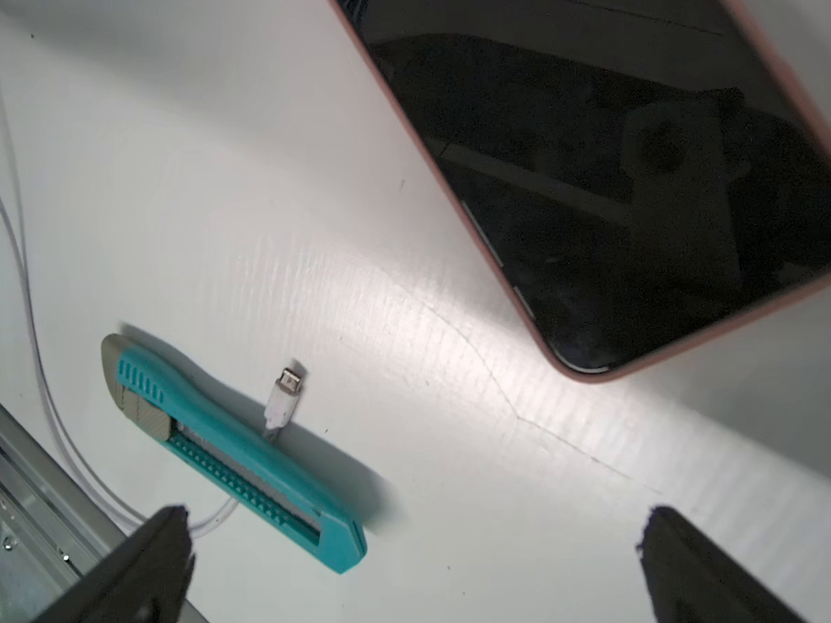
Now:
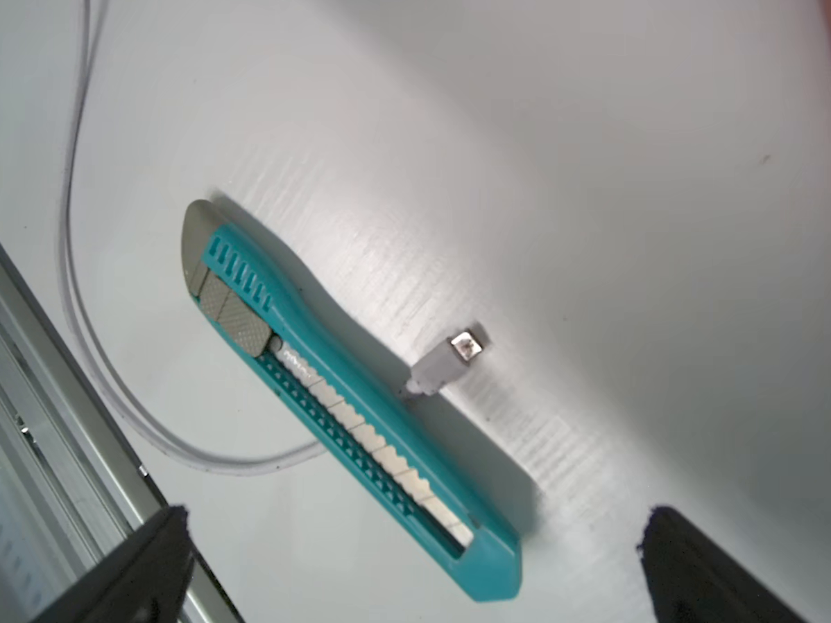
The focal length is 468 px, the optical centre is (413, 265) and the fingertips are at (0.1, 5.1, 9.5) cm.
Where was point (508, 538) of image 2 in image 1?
[340, 514]
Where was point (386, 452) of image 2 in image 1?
[262, 480]
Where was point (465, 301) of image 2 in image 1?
[280, 346]
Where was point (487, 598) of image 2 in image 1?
[345, 568]
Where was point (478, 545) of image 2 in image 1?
[327, 528]
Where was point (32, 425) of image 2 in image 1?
[67, 550]
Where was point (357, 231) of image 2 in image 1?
[202, 317]
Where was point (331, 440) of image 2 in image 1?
[225, 485]
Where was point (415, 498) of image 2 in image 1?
[288, 509]
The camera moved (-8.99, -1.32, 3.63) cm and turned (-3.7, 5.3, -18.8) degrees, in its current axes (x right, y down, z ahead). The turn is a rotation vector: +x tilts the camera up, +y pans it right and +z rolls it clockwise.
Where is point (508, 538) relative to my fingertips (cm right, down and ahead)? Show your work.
In image 1: (340, 514)
Lens distortion: small
Corrected for the turn = (340, 514) rotated by (3.7, -5.3, 18.8) degrees = (227, 440)
Parallax in x = 227 − 508 = -281 px
Pixels from centre = 227 − 413 = -186 px
Depth = (focal length × move right − pixels from centre × move ahead) / parallax = (468 × (-8.99) − (-186) × 3.63) / (-281) = (-4207.32 − (-675.18)) / (-281) = -3532.14 / (-281) = 12.6 cm
Right of the camera ≈ 2.6 cm
Down from the camera ≈ 6.9 cm
Offset = (right, down, depth) − fingertips = (2.6, 6.9, 12.6) − (0.1, 5.1, 9.5) = (2.5, 1.8, 3.1) cm
Between the fingers? no
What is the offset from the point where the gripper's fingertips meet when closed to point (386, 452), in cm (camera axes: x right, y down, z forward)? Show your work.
In image 1: (262, 480)
Lens distortion: small
Corrected for the turn = (262, 480) rotated by (3.7, -5.3, 18.8) degrees = (159, 385)
Parallax in x = 159 − 386 = -227 px
Pixels from centre = 159 − 413 = -254 px
Depth = (focal length × move right − pixels from centre × move ahead) / parallax = (468 × (-8.99) − (-254) × 3.63) / (-227) = (-4207.32 − (-922.02)) / (-227) = -3285.3 / (-227) = 14.5 cm
Right of the camera ≈ -0.8 cm
Down from the camera ≈ 5.4 cm
Offset = (right, down, depth) − fingertips = (-0.8, 5.4, 14.5) − (0.1, 5.1, 9.5) = (-0.9, 0.3, 5.0) cm
Between the fingers? no
